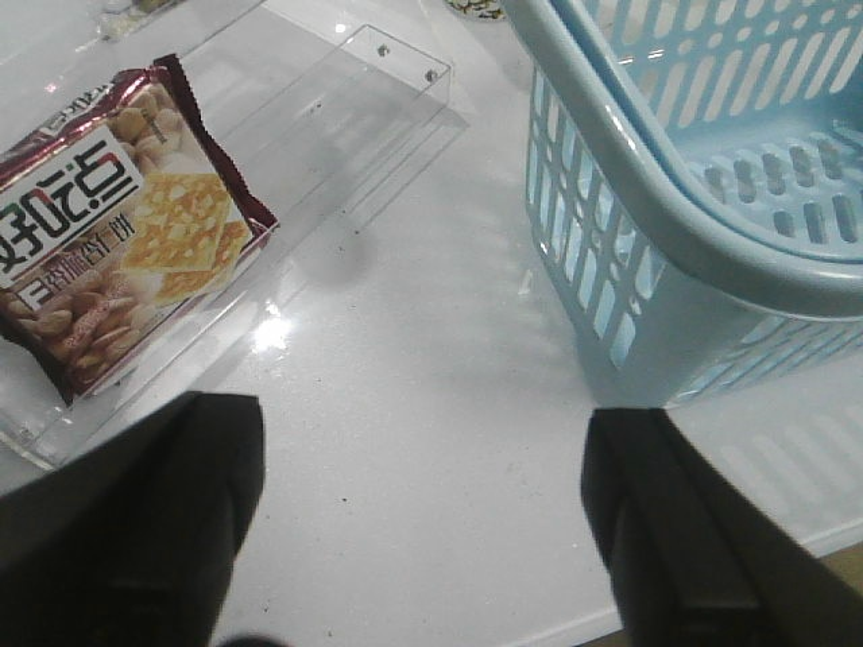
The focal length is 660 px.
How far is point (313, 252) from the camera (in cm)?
41.9
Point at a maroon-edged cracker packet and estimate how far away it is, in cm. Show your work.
Position in the image: (130, 216)
Edge pixels: (38, 128), (180, 315)
Span in the image = √((180 - 38)² + (315 - 128)²) = 235 px
Real span ≈ 11.6 cm
Depth = focal length × real span / span in the image = 660 × 11.6 / 235 = 32.6 cm
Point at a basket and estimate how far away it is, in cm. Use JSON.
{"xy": [696, 148], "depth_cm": 45.3}
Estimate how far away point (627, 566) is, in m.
0.089
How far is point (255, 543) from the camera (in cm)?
32.5
